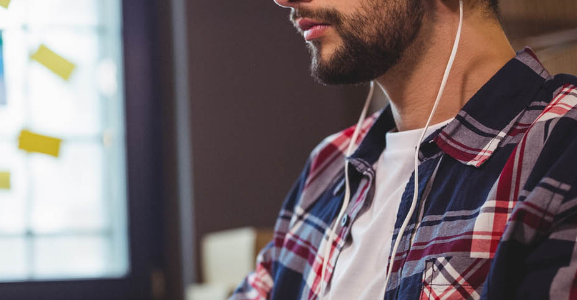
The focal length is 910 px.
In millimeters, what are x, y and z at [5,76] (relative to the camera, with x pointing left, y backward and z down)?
(728, -2289, -189)

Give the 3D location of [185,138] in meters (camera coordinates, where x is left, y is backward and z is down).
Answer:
(0.26, -2.31, -0.03)

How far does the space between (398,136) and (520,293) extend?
0.37m

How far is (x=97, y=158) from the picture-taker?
94.6 inches

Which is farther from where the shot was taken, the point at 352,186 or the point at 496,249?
the point at 352,186

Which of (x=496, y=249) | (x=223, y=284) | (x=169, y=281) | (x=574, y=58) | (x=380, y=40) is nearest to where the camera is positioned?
(x=496, y=249)

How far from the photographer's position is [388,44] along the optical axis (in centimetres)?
108

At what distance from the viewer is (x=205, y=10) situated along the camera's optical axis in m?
2.30

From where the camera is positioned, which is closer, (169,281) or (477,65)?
(477,65)

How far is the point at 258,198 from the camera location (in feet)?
7.54

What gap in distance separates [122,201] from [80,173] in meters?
0.13

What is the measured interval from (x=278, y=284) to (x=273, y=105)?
1.22 metres

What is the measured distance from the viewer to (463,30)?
3.57 feet

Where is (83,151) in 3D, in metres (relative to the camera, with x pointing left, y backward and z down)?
(0.54, -2.39, 0.01)

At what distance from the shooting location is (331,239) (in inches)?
42.8

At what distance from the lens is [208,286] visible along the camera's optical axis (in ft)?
6.80

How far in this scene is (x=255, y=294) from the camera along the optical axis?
3.93 ft

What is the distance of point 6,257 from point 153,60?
2.10 ft

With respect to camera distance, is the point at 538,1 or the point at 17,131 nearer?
the point at 538,1

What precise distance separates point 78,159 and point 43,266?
29 cm

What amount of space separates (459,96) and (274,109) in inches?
50.7

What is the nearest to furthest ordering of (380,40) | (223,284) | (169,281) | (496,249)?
(496,249)
(380,40)
(223,284)
(169,281)

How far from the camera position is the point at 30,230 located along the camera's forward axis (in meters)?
2.33
